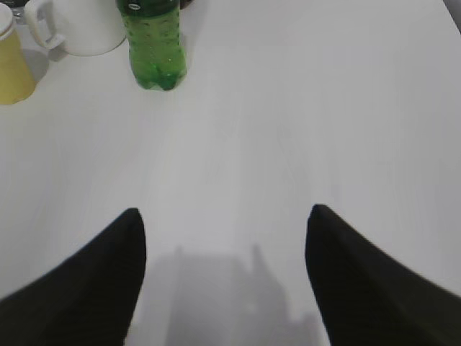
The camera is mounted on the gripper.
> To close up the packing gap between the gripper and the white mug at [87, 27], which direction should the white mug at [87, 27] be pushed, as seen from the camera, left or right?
Right
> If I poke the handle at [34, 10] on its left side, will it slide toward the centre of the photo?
Yes
